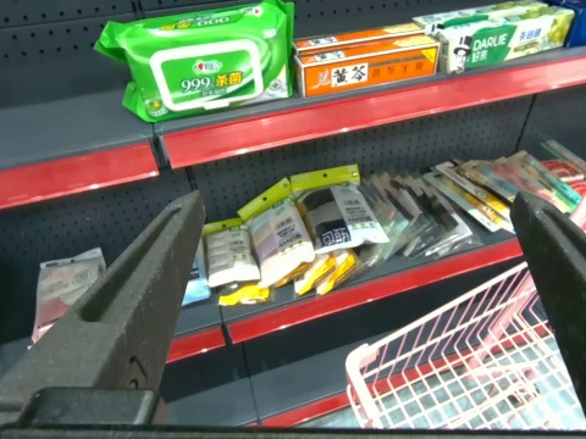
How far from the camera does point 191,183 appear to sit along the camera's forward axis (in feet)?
2.85

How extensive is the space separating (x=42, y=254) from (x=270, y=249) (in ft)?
1.58

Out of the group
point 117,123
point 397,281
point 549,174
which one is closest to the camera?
point 117,123

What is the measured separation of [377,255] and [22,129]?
1.924ft

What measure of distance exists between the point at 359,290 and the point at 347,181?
0.845 feet

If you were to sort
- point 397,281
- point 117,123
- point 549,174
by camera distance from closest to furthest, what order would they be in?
point 117,123 → point 397,281 → point 549,174

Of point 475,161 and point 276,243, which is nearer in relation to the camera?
point 276,243

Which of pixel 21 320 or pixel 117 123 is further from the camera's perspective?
pixel 21 320

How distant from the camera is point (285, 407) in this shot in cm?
101.0

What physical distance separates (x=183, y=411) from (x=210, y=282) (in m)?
0.45

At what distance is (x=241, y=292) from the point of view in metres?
0.80

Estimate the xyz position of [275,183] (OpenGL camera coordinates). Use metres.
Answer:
(-0.041, 0.081, -0.925)

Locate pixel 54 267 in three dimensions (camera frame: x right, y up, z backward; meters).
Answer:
(-0.476, -0.097, -0.850)

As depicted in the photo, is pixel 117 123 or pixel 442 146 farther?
pixel 442 146

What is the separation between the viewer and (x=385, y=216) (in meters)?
0.85

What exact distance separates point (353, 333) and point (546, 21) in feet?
2.71

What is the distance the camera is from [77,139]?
1.562 ft

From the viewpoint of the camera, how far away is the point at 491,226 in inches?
33.64

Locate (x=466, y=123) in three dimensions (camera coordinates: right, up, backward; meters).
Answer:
(0.421, 0.233, -0.963)

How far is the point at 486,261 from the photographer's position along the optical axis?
833mm

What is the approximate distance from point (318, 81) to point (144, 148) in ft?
0.71

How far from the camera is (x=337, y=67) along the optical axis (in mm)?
490

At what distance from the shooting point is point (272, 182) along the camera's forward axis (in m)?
0.93
